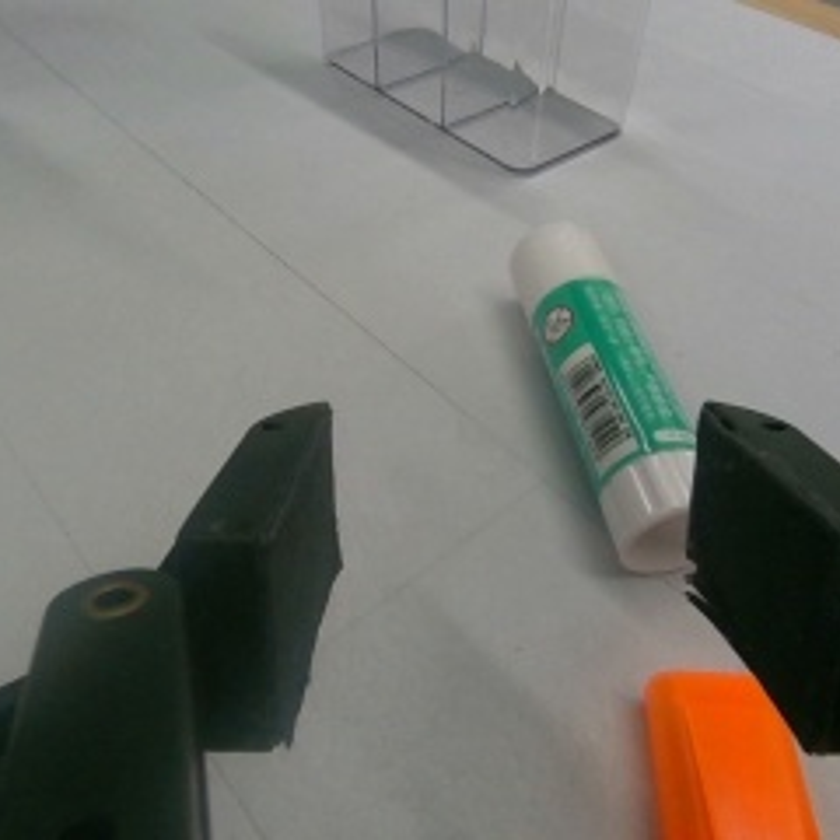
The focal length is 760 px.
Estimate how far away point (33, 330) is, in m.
0.21
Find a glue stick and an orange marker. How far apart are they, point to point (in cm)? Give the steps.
Glue stick: at (621, 404), depth ~ 16.6 cm
Orange marker: at (729, 778), depth ~ 12.4 cm
Gap in the image plane ~ 6.3 cm
Depth gap = 16.6 - 12.4 = 4.2 cm
Total distance = sqrt(gap in the image plane**2 + depth gap**2) = sqrt(6.3**2 + 4.2**2) = 7.6 cm
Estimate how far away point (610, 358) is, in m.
0.17
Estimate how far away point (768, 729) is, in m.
0.13
